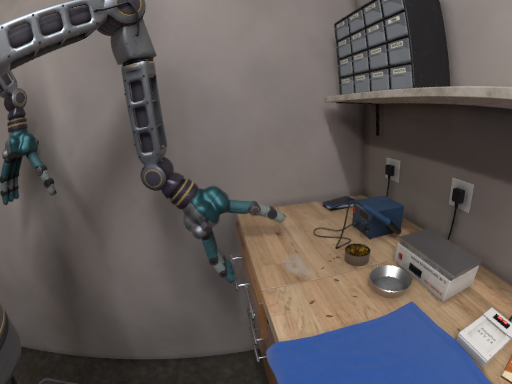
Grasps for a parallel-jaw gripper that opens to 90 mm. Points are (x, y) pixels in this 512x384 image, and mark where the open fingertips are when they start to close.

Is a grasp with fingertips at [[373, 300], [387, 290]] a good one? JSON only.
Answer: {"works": true}

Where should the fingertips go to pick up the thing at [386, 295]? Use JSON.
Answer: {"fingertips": [[367, 290], [406, 296]]}

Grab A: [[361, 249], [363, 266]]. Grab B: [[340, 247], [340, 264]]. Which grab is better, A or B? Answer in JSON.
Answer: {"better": "A", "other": "slips"}

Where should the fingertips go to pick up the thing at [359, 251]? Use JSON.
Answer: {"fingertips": [[340, 255], [373, 258]]}

